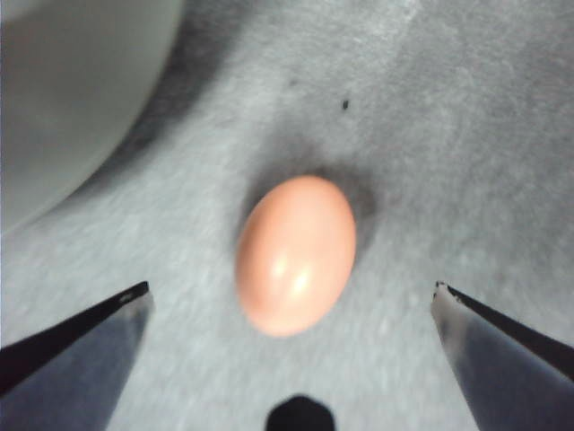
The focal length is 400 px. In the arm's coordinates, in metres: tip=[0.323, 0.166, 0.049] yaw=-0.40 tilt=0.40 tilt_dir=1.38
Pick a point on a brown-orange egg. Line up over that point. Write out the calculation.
Brown-orange egg: at (296, 254)
Where the gripper would land: (295, 289)
Offset right in the image ≈ 0.000 m
Offset up in the image ≈ 0.012 m
Image right, in the arm's axes = (cos(yaw), sin(yaw)) = (cos(-0.40), sin(-0.40)) = (0.921, -0.389)
Image up, in the arm's axes = (-sin(yaw), cos(yaw)) = (0.389, 0.921)
Move = offset right * image right + offset up * image up = 0.000 * (0.921, -0.389) + 0.012 * (0.389, 0.921) = (0.005, 0.011) m
Target = tip + move = (0.323, 0.166) + (0.005, 0.011) = (0.328, 0.177) m
Length of the move = sqrt(0.005^2 + 0.011^2) = 0.012 m
Lined up before the move (within 0.02 m)? 0.012 < 0.02, so yes
